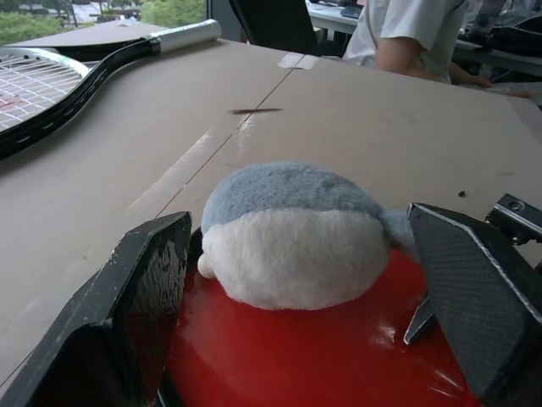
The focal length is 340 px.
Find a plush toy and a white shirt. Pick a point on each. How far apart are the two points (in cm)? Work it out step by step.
Plush toy: pixel (296, 239), depth: about 11.6 cm
White shirt: pixel (429, 21), depth: about 74.9 cm
Gap across the image: about 55.5 cm
Depth gap = 74.9 - 11.6 = 63.3 cm
Total distance = sqrt(gap across the image^2 + depth gap^2) = sqrt(55.5^2 + 63.3^2) = 84.2 cm
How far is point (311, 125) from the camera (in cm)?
34.8
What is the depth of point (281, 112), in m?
0.370
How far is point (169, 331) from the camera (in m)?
0.079
